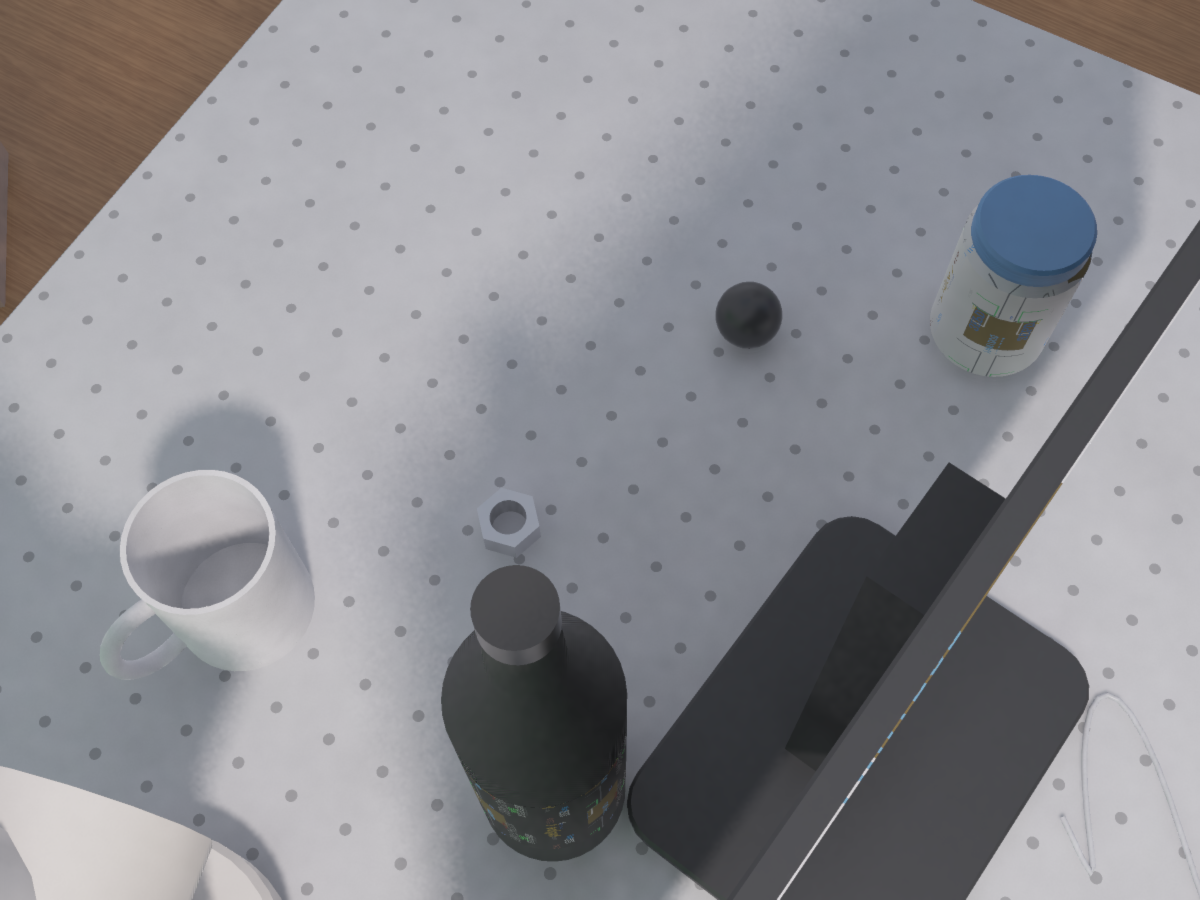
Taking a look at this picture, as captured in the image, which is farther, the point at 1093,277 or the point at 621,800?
the point at 1093,277

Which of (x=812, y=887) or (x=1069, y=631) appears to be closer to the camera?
(x=812, y=887)

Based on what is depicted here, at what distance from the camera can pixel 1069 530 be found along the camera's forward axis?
31.49 inches

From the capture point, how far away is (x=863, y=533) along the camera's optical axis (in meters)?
0.790

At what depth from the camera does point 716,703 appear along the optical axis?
75.1 centimetres

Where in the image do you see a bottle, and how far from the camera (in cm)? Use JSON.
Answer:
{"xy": [538, 718], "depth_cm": 52.8}

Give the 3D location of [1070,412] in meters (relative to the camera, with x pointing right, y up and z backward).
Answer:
(0.108, 0.009, -0.325)

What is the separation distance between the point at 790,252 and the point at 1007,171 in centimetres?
15.4

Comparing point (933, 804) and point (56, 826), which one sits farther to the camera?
point (933, 804)

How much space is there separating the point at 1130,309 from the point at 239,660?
0.563 metres

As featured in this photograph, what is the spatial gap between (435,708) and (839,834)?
0.731 feet

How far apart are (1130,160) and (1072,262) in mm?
210

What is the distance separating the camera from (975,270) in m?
0.760

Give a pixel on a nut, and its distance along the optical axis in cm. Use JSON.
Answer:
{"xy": [504, 505], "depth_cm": 80.0}

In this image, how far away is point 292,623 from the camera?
2.481ft

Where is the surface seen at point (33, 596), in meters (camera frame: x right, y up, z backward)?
(-0.318, -0.082, -0.791)

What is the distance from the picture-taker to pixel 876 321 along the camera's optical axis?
858 millimetres

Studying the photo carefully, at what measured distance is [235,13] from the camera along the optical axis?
2.184 metres

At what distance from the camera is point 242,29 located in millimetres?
2170
